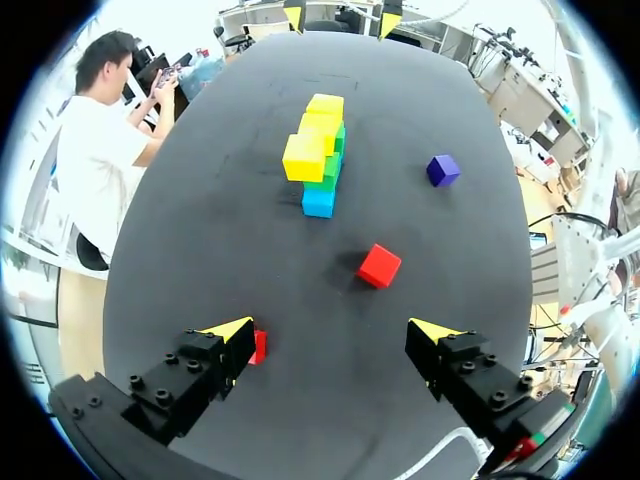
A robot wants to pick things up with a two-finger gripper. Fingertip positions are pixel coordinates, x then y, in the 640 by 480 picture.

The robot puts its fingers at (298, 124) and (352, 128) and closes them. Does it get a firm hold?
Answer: Yes

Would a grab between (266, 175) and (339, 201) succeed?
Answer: No

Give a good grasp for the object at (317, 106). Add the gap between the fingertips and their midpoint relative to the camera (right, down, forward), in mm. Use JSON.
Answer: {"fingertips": [[286, 133], [360, 152]], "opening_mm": 79, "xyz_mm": [-8, -102, 191]}

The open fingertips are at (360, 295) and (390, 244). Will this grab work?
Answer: Yes

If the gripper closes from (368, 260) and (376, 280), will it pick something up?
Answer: No

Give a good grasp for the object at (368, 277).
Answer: [[354, 254], [396, 282]]

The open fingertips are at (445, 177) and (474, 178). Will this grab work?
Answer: No

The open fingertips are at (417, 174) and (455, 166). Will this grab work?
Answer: Yes

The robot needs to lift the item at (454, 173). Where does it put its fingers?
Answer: [[424, 156], [448, 195]]

